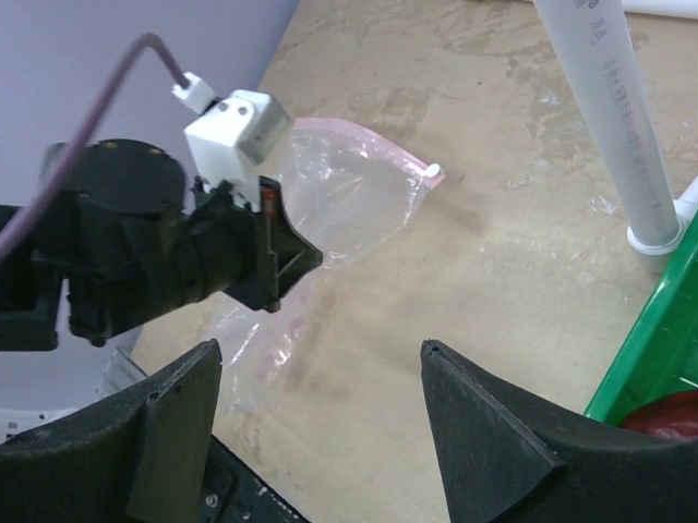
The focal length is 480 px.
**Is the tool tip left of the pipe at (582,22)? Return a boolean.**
True

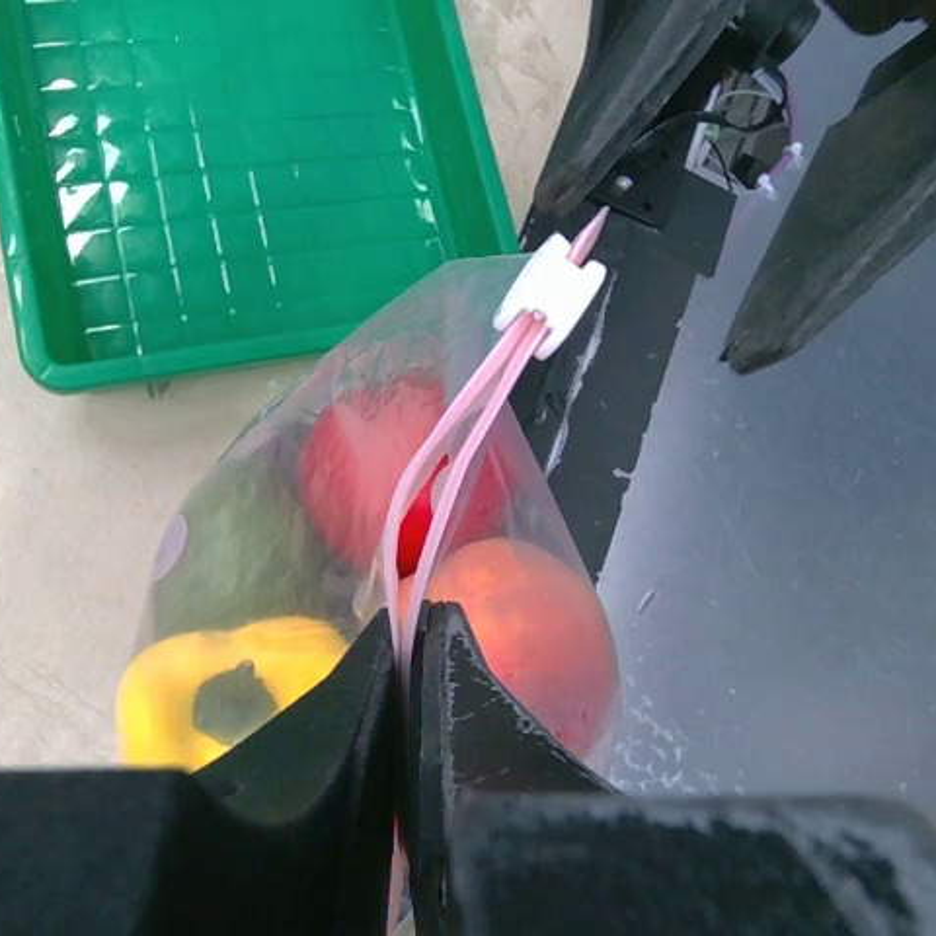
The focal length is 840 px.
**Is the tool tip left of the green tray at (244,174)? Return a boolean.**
False

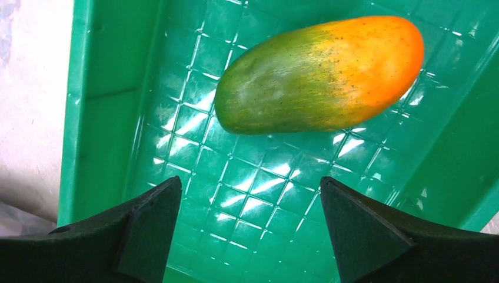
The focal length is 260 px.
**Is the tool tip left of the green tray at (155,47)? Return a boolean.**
False

